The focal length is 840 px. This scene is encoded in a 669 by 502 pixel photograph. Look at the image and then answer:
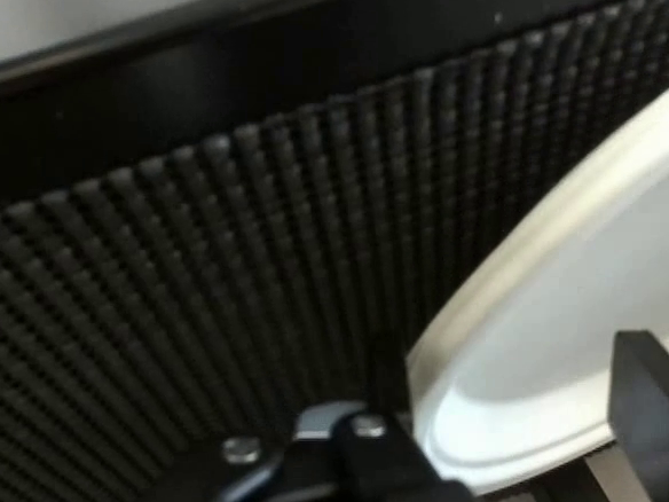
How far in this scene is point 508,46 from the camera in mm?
146

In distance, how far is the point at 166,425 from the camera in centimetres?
21.0

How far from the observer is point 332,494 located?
11.6 centimetres

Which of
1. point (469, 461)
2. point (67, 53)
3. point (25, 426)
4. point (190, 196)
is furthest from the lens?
point (469, 461)

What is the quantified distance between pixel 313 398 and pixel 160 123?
11.7 cm

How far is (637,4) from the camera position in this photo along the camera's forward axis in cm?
15.1

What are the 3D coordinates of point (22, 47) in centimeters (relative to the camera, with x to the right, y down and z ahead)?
(-4.3, -2.8, 11.9)

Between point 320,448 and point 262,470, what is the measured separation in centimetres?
1.7

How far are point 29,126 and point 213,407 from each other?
0.11m

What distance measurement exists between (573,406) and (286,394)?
92mm

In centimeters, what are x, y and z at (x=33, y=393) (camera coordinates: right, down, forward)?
(-6.2, 3.0, 17.6)

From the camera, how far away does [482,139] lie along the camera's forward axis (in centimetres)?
16.8

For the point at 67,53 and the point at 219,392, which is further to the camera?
the point at 219,392

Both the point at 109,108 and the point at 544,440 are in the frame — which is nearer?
the point at 109,108

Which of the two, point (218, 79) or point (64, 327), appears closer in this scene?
point (218, 79)

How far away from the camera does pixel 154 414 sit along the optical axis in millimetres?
203

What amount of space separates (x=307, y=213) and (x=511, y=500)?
0.29 metres

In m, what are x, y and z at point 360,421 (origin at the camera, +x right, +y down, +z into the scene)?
(0.004, 0.026, 0.125)

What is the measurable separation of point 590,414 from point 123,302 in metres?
0.16

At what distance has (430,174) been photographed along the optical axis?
17.0 centimetres

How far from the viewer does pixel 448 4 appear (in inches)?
5.34

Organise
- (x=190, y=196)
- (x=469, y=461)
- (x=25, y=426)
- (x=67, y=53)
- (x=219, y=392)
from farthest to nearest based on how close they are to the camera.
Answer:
(x=469, y=461) > (x=219, y=392) > (x=25, y=426) > (x=190, y=196) > (x=67, y=53)

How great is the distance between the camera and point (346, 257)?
18.2 centimetres
